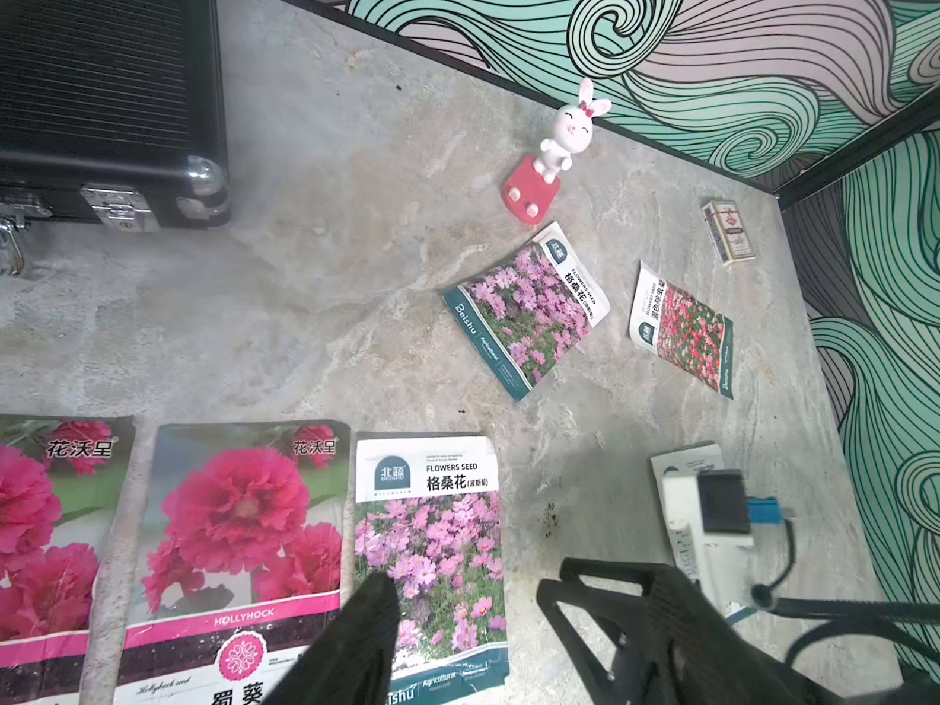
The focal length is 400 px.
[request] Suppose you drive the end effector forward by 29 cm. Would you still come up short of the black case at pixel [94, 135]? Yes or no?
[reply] no
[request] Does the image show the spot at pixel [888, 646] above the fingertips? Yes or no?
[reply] no
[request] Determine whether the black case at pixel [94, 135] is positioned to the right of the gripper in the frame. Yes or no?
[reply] no
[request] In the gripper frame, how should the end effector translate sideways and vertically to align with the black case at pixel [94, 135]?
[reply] 23.7 cm to the left; 9.1 cm up
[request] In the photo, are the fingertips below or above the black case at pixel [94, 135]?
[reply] below
